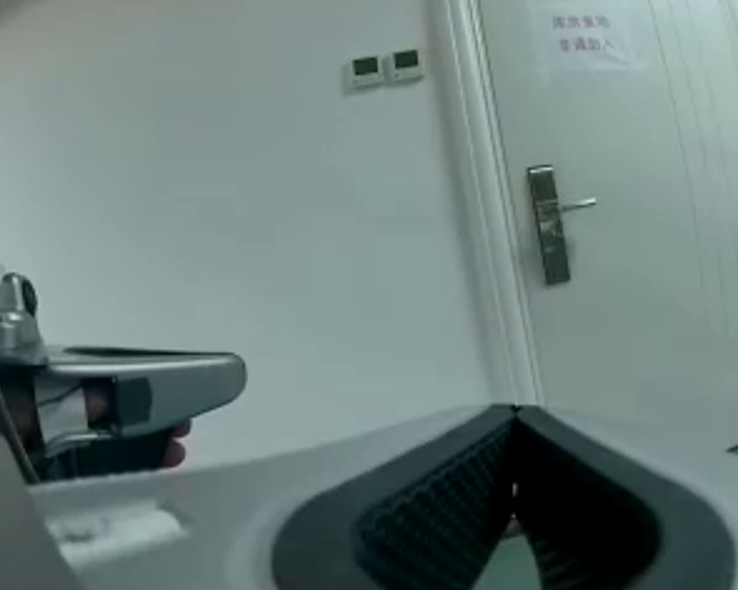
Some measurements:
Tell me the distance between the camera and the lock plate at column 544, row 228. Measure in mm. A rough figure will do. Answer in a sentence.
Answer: Looking through the camera, the lock plate at column 544, row 228 is about 907 mm away.
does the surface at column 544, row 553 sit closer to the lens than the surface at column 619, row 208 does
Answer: yes
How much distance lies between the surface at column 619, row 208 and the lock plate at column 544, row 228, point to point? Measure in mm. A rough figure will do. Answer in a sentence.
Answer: The straight-line distance between the surface at column 619, row 208 and the lock plate at column 544, row 228 is 232 mm.
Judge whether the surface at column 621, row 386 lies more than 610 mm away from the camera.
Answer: yes
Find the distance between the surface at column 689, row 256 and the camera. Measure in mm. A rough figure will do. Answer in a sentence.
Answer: Measured from the camera, the surface at column 689, row 256 is 832 mm away.
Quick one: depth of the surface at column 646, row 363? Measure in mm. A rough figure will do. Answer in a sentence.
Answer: From the lens, the surface at column 646, row 363 is about 923 mm away.
